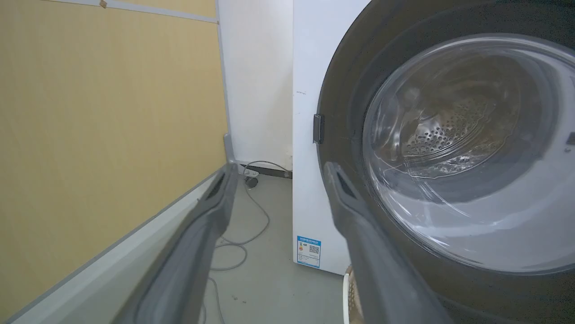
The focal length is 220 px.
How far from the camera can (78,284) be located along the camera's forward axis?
2.048ft

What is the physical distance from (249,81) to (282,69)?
0.182 meters

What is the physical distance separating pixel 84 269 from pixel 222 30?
41.33 inches

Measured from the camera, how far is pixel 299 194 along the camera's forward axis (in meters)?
0.565

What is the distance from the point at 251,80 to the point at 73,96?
26.42 inches

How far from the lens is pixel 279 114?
108.4cm

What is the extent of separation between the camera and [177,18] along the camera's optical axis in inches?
31.76

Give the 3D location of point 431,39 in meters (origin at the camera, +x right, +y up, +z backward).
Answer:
(0.236, 0.189, -0.347)

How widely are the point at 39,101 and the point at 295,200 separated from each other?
674 mm

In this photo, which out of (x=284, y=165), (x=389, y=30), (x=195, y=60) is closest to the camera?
(x=389, y=30)

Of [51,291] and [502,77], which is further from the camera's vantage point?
[51,291]

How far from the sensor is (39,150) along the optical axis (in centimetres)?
51.2

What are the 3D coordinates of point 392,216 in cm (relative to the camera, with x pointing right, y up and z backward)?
(24.1, -13.6, -48.9)

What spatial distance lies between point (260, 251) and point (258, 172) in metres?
0.484

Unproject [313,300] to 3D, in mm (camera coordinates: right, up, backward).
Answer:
(78, -400, -602)

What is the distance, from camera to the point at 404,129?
45.4 cm

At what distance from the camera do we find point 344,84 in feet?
1.318

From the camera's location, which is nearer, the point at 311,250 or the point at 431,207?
the point at 431,207

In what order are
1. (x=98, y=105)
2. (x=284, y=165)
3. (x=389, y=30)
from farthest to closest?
(x=284, y=165) → (x=98, y=105) → (x=389, y=30)

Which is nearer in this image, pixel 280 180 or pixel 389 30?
pixel 389 30

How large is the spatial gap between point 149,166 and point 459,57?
0.923 meters

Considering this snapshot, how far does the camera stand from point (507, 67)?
0.339m

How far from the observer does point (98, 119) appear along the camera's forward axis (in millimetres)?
627
